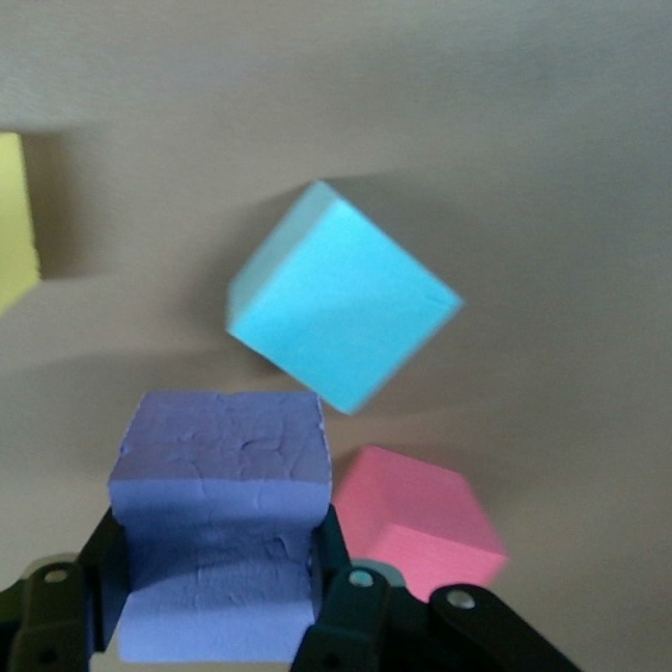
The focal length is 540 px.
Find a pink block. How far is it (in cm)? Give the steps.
Pixel: (412, 517)
Edge pixels: (346, 476), (496, 573)
Size in pixels = √((496 − 346)² + (573 − 476)²) = 179 px
Actual size ≈ 8.3 cm
Distance from the camera = focal length × actual size ÷ size in pixels = 540 × 8.3 ÷ 179 = 25.0 cm
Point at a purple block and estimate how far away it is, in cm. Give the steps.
Pixel: (219, 483)
Edge pixels: (125, 527), (314, 527)
Size in pixels = 314 − 125 = 189 px
Actual size ≈ 4.9 cm
Distance from the camera = focal length × actual size ÷ size in pixels = 540 × 4.9 ÷ 189 = 14.0 cm
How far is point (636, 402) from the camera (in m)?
0.28
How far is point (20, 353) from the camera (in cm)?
26.3
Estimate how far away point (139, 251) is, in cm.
24.4
